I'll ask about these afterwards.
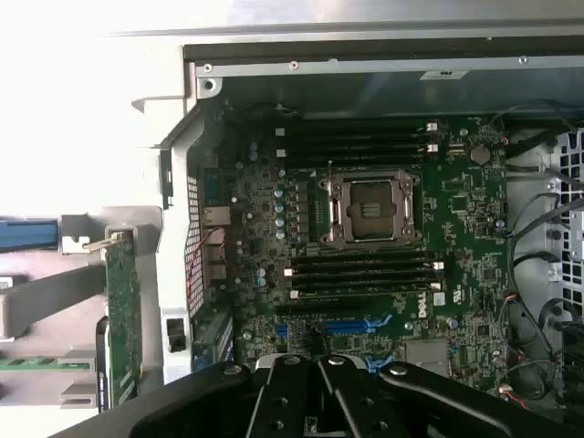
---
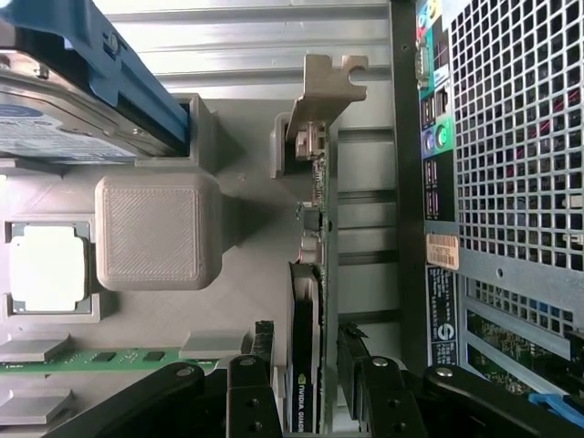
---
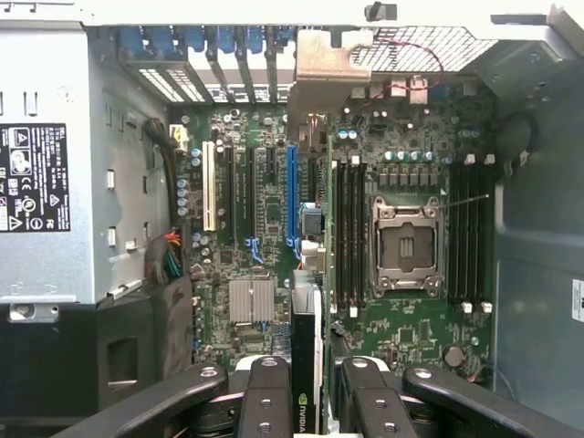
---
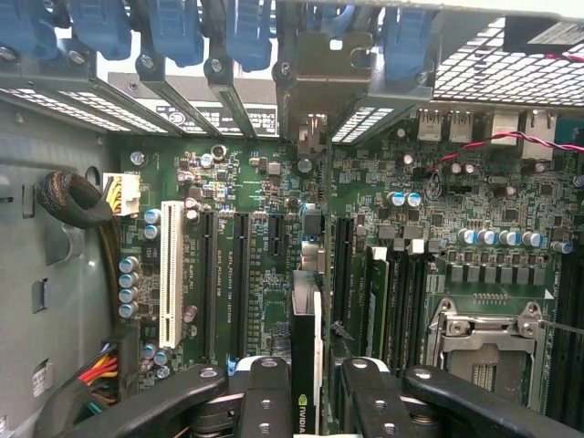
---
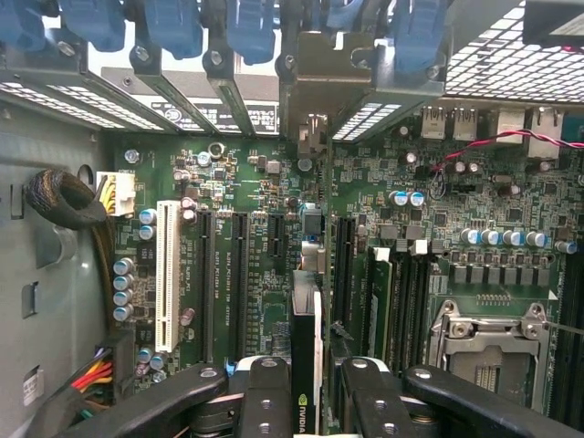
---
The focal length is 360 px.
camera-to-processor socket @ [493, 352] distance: 22.1 centimeters
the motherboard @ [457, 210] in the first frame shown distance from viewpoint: 36.5 centimeters
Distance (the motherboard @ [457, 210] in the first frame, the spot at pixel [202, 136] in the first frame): 26.8 centimeters
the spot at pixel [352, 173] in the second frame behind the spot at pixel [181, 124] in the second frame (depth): 5.6 centimeters
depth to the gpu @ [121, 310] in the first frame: 31.0 centimeters
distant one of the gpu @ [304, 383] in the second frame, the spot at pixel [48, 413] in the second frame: the spot at pixel [48, 413] in the second frame
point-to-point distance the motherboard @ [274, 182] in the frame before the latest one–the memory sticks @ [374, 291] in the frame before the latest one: 8.7 centimeters
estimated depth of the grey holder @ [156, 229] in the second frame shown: 8.6 centimeters
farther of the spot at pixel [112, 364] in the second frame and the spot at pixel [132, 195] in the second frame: the spot at pixel [112, 364] in the second frame
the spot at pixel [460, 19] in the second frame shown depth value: 16.7 centimeters
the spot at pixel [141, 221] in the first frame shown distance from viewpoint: 37.0 centimeters
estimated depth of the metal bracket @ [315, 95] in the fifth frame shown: 11.7 centimeters
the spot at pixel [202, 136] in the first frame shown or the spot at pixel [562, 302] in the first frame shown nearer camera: the spot at pixel [202, 136] in the first frame shown
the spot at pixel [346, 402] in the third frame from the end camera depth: 9.2 centimeters
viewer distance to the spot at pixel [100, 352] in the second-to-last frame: 21.2 centimeters
